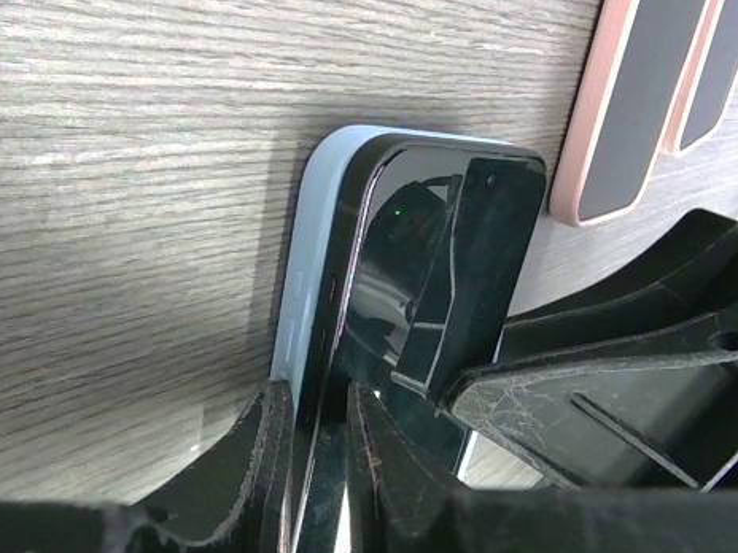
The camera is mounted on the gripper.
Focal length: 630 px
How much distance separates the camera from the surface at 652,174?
approximately 35.5 cm
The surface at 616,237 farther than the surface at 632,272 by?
approximately 12.3 cm
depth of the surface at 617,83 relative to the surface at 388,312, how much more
approximately 8.5 cm
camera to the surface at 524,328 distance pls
approximately 20.4 cm
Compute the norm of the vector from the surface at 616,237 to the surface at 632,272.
approximately 13.1 cm
